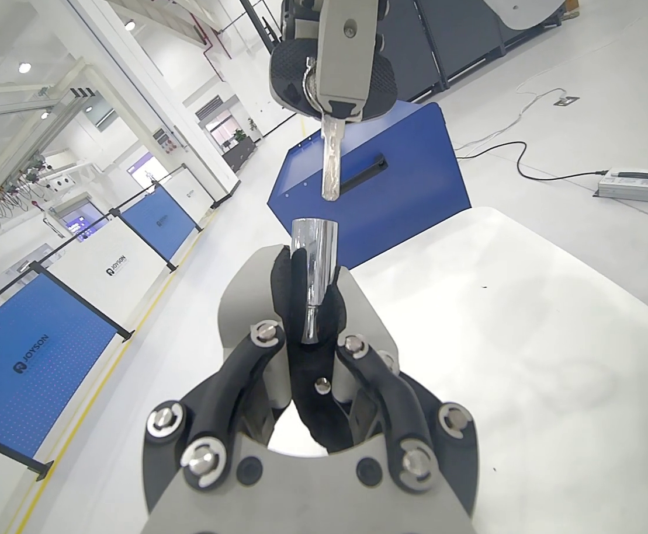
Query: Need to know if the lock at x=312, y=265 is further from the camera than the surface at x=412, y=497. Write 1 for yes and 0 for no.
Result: 1
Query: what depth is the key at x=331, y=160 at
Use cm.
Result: roughly 13 centimetres
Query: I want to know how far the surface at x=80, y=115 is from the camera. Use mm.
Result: roughly 4889 millimetres
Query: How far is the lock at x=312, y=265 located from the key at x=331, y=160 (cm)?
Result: roughly 5 centimetres
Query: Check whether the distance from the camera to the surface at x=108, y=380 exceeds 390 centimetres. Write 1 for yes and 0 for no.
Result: 0
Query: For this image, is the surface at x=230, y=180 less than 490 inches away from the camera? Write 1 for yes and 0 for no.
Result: 1
